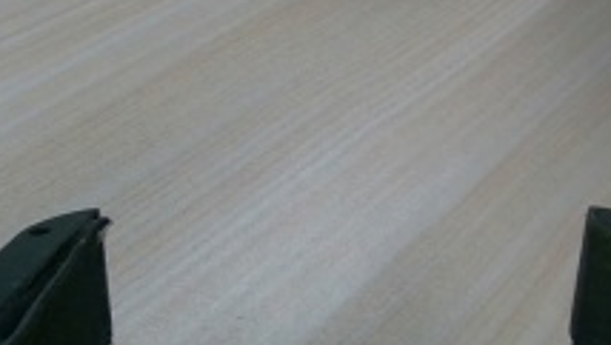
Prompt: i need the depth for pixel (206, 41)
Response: Roughly 7.0 inches.

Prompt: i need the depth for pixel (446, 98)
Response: Roughly 7.0 inches.

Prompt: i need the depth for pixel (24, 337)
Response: Roughly 2.6 inches.

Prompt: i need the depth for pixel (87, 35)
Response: Roughly 6.8 inches.

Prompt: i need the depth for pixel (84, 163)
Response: Roughly 5.8 inches.

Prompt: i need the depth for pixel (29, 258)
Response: Roughly 3.0 inches.

